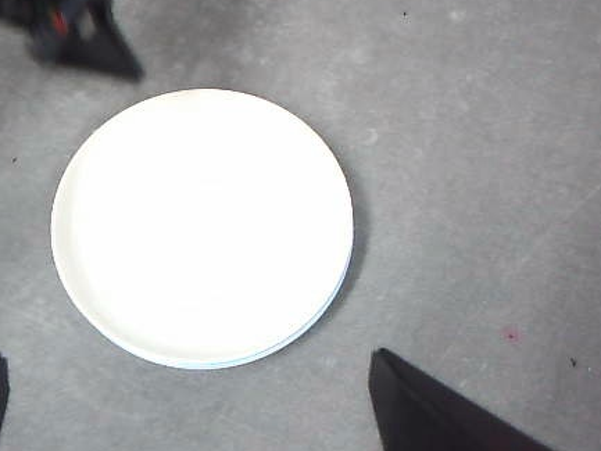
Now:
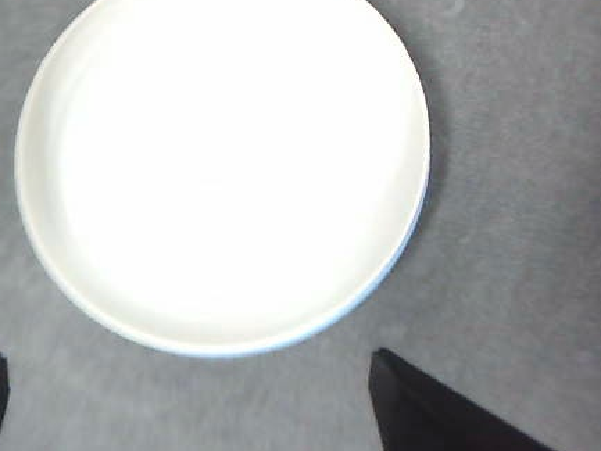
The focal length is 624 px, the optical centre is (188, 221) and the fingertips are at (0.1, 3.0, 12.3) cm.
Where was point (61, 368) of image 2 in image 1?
[68, 387]
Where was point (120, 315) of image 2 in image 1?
[123, 341]
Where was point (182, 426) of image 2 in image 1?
[164, 430]
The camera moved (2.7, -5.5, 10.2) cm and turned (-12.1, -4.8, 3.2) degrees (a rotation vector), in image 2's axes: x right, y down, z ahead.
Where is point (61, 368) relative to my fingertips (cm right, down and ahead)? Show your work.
In image 1: (68, 387)
Lens distortion: small
With the camera's turn undone = (68, 387) rotated by (12.1, 4.8, -3.2) degrees = (130, 255)
Disparity in y = 255 - 368 = -113 px
Pixels from centre = 255 - 221 = 34 px
Depth = (focal length · move down - pixels from centre · move ahead) / disparity = (624 · (-5.5) - 34 · 10.2) / (-113) = (-3432 - 346.8) / (-113) = -3778.8 / (-113) = 33.4 cm
Right of the camera = (x - centre x) · depth / focal length = (61 - 188) · 33.4 / 624 = -6.8 cm
Down from the camera = (y - centre y) · depth / focal length = (368 - 221) · 33.4 / 624 = 7.9 cm
From the fingertips = (right, down, depth) - fingertips = (-6.8, 7.9, 33.4) - (0.1, 3.0, 12.3) = (-6.9, 4.9, 21.1) cm
Is that point where the fingertips would close? no
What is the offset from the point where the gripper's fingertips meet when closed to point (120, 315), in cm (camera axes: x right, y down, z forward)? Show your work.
In image 1: (123, 341)
Lens distortion: small
With the camera's turn undone = (123, 341) rotated by (12.1, 4.8, -3.2) degrees = (179, 209)
Disparity in y = 209 - 315 = -106 px
Pixels from centre = 209 - 221 = -12 px
Depth = (focal length · move down - pixels from centre · move ahead) / disparity = (624 · (-5.5) - (-12) · 10.2) / (-106) = (-3432 - (-122.4)) / (-106) = -3309.6 / (-106) = 31.2 cm
Right of the camera = (x - centre x) · depth / focal length = (120 - 188) · 31.2 / 624 = -3.4 cm
Down from the camera = (y - centre y) · depth / focal length = (315 - 221) · 31.2 / 624 = 4.7 cm
From the fingertips = (right, down, depth) - fingertips = (-3.4, 4.7, 31.2) - (0.1, 3.0, 12.3) = (-3.5, 1.7, 18.9) cm
Is that point where the fingertips would close? no
